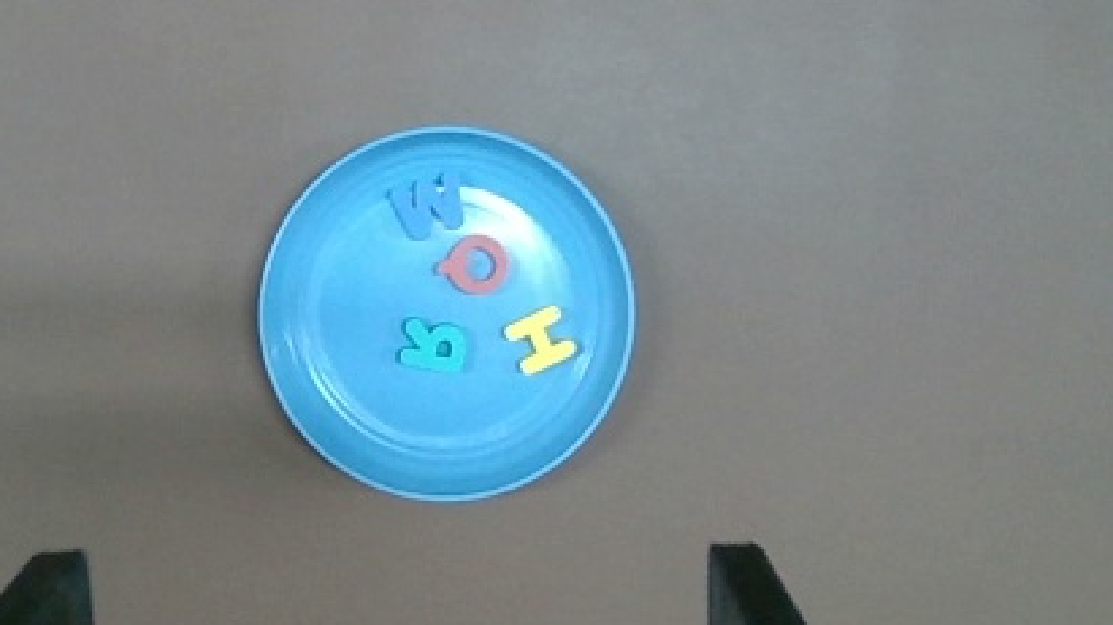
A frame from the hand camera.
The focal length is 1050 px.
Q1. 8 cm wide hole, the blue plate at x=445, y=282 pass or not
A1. nope

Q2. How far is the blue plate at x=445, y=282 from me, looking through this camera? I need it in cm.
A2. Roughly 57.0 cm from the viewpoint.

